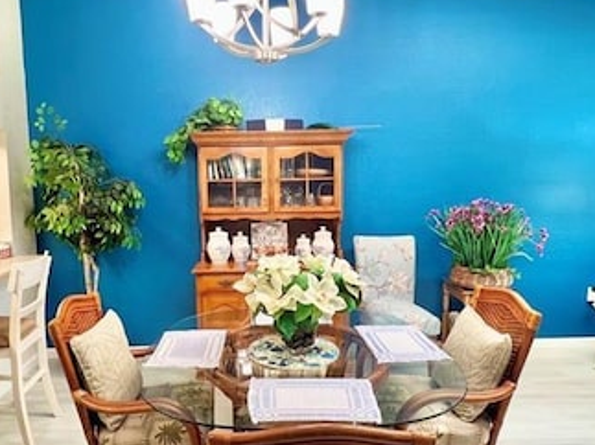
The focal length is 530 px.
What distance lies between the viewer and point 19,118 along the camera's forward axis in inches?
145

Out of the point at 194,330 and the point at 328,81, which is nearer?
the point at 194,330

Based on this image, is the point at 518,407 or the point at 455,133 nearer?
the point at 518,407

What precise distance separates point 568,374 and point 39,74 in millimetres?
4358

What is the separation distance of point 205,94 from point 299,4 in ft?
3.12

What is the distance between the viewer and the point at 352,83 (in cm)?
406

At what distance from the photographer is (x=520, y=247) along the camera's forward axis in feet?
13.9

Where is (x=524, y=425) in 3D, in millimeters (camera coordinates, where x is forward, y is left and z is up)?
(3049, -1246, -1131)

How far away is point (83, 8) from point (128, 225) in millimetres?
1652

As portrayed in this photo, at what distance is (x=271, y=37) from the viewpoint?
2.45 m

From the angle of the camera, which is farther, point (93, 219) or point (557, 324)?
point (557, 324)

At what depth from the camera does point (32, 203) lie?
3789 millimetres

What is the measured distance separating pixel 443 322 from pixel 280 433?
3.23m

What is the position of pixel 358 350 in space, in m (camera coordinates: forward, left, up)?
(2.18, -0.24, -0.52)

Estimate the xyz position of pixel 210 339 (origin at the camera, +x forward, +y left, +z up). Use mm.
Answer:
(2256, 379, -503)

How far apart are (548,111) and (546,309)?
1.56 metres

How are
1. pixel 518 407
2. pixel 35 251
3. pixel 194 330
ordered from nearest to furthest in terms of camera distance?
pixel 194 330
pixel 518 407
pixel 35 251

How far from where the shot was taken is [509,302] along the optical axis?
235 cm

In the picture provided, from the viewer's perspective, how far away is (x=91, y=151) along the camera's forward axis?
3699 mm

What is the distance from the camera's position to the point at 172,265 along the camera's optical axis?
161 inches

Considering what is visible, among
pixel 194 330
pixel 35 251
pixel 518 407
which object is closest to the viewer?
pixel 194 330

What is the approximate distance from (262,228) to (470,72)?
1.98m

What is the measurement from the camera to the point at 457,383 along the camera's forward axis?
1912 millimetres
